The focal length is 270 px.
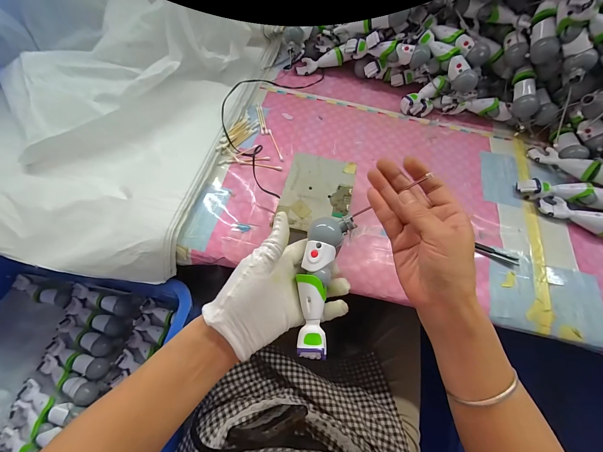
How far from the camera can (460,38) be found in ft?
1.520

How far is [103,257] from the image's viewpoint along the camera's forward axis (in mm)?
372

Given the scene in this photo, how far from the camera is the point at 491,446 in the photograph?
0.785 feet

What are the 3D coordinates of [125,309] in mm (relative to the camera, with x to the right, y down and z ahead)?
(-361, 171, 550)

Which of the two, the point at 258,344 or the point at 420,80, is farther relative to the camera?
the point at 420,80

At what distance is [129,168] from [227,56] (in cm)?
26.1

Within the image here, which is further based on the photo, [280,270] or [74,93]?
[74,93]

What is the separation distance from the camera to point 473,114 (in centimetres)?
50.7

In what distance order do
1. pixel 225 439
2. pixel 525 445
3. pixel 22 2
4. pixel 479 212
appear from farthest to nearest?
pixel 22 2 > pixel 479 212 > pixel 225 439 > pixel 525 445

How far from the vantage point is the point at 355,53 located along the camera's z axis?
51.3 cm

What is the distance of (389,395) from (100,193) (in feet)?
1.934

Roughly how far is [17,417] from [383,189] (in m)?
0.734

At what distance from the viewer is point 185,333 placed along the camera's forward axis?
0.758 ft

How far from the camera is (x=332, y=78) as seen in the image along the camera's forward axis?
55.2 cm

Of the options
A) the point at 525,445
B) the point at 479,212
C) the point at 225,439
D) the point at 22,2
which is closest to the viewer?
the point at 525,445

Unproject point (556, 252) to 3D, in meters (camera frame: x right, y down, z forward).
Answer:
(0.367, 0.038, 0.386)

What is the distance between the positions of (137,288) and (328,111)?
536 millimetres

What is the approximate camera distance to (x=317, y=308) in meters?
0.263

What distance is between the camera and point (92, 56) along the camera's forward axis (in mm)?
483

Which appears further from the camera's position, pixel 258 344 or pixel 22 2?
pixel 22 2

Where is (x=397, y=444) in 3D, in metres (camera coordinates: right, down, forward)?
(0.152, 0.344, 0.422)

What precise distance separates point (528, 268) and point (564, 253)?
0.222 ft

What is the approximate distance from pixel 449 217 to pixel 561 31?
41.1 centimetres
